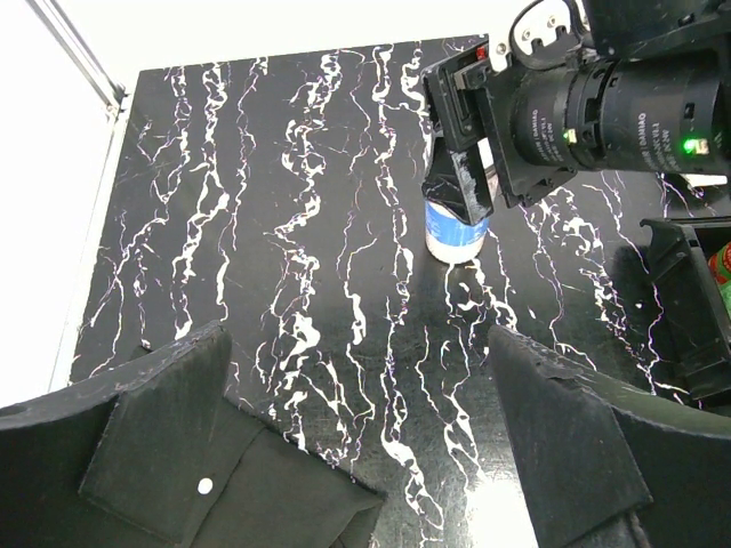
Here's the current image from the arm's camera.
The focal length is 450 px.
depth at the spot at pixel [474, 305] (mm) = 437
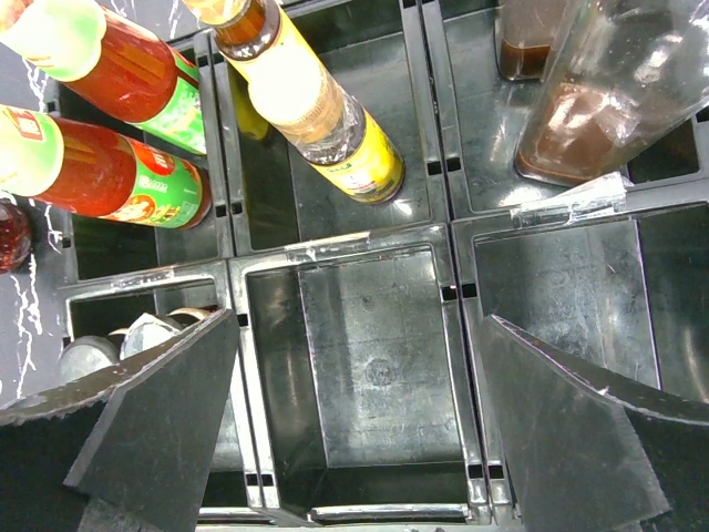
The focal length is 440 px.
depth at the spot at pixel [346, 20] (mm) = 283
